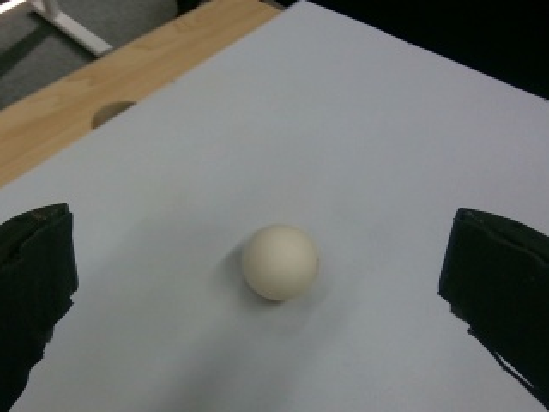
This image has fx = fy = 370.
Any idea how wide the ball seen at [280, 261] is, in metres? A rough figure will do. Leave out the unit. 0.04
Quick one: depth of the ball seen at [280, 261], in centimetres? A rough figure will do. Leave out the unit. 18
